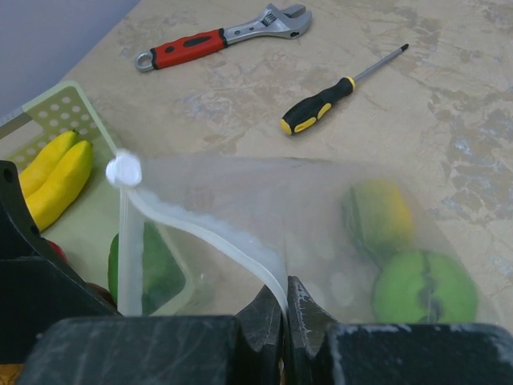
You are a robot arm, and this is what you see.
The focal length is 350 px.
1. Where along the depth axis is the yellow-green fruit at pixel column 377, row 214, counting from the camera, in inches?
Approximately 14.2 inches
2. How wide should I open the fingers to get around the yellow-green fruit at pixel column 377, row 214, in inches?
Approximately 2.7 inches
